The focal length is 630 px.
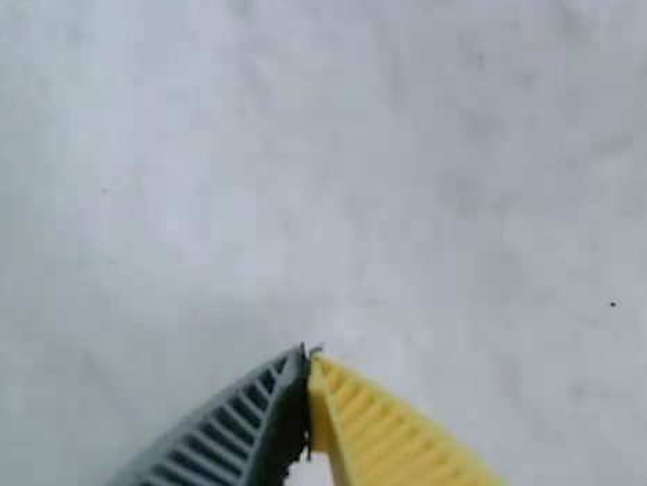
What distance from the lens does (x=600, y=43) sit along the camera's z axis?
0.157m

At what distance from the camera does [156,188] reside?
15.5 cm

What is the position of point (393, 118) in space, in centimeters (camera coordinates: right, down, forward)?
(1.8, -3.1, 15.6)

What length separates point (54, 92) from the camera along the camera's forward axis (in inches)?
6.35

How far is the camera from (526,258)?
14.7cm

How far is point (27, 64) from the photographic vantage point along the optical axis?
0.163m

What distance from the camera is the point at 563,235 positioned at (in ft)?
0.485

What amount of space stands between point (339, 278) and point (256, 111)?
4.7 cm

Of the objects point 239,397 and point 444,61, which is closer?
point 239,397

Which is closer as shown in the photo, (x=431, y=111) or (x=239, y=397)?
(x=239, y=397)

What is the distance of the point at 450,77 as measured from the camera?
0.516 feet

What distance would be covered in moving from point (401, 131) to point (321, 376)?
0.067 meters

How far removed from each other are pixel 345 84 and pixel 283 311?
59 millimetres

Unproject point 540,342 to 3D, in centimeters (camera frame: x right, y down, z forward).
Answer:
(5.0, 2.3, 14.3)

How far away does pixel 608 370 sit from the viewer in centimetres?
14.1

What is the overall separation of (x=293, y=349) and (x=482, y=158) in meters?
0.065

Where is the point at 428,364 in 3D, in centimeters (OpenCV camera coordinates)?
(2.4, 2.8, 14.3)

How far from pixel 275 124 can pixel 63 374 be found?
7.7 cm

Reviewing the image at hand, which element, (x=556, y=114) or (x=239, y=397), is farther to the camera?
(x=556, y=114)

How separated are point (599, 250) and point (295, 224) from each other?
2.86 inches

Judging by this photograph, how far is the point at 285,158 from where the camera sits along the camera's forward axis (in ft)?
0.507
